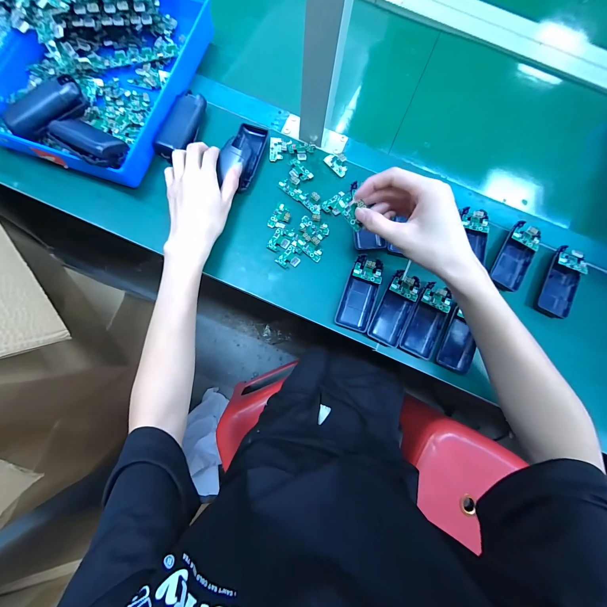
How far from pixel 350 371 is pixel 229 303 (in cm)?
76.6

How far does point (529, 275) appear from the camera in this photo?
38.5 cm

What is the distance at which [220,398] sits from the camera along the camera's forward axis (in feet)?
3.383

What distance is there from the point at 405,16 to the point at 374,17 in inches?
2.41

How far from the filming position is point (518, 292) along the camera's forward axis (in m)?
0.386

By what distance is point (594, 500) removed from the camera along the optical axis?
23.8 cm

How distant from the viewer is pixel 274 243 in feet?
1.248

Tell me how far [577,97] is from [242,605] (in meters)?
0.871

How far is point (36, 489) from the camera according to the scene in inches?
23.90

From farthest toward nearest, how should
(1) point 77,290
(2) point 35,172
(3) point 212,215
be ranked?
(1) point 77,290, (2) point 35,172, (3) point 212,215

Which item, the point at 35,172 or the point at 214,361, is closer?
the point at 35,172

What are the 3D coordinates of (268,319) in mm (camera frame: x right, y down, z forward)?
(-147, 67, 1123)

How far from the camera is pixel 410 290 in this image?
1.203 ft

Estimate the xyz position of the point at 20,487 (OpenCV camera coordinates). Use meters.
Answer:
(-0.338, 0.219, 0.319)

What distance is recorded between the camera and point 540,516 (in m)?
0.236

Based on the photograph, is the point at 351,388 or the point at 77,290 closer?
the point at 351,388

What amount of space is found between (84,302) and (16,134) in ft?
1.322

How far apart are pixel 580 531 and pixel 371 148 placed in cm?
49.5

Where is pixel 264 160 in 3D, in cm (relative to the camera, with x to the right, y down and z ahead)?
(-5.9, -21.5, 40.4)

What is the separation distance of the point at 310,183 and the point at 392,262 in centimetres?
16.9

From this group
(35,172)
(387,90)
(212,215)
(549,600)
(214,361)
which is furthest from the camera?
(214,361)

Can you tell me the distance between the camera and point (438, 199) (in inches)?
9.72

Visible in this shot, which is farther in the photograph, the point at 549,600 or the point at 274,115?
the point at 274,115
